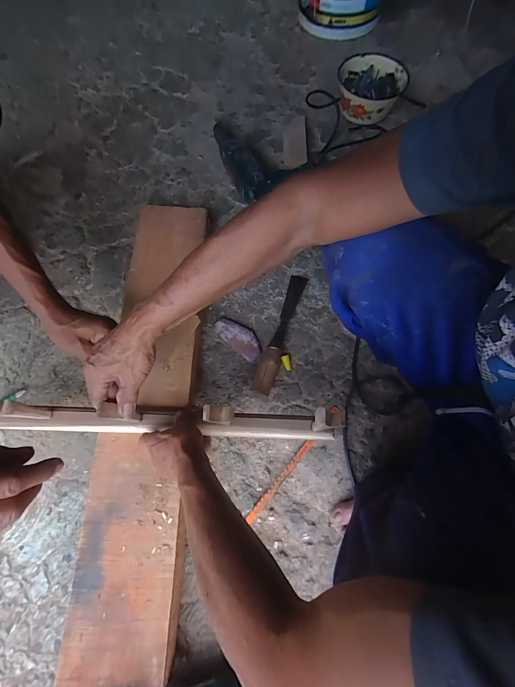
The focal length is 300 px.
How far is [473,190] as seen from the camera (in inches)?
8.87

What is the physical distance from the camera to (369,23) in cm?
99.1

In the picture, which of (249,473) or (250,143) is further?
(250,143)

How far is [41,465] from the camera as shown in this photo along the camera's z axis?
0.948 feet

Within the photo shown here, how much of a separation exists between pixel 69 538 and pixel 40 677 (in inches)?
7.22

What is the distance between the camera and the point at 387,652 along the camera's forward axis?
0.492ft

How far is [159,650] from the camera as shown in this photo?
42.4 centimetres

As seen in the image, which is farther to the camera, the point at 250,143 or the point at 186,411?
the point at 250,143

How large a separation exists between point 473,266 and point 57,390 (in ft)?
2.33

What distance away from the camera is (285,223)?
1.001 feet

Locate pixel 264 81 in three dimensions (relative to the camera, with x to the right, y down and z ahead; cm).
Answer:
(2.1, -82.4, 95.4)

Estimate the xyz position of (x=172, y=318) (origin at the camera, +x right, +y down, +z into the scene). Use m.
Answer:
(-0.102, -0.029, 0.362)

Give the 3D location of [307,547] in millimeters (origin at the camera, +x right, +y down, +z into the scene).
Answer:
(87, 354, 527)

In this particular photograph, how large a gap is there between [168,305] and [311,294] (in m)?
0.41

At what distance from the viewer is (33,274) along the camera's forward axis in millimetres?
445

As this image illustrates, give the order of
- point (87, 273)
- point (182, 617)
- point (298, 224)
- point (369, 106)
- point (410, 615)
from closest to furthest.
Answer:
point (410, 615)
point (298, 224)
point (182, 617)
point (87, 273)
point (369, 106)

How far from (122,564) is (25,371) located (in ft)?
1.37

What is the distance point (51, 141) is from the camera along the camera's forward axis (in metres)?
0.84

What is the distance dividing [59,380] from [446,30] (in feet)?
4.91

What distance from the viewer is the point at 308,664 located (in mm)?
170

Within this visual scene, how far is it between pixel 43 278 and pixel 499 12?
4.983ft

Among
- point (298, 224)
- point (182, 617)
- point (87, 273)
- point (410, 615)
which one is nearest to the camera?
point (410, 615)
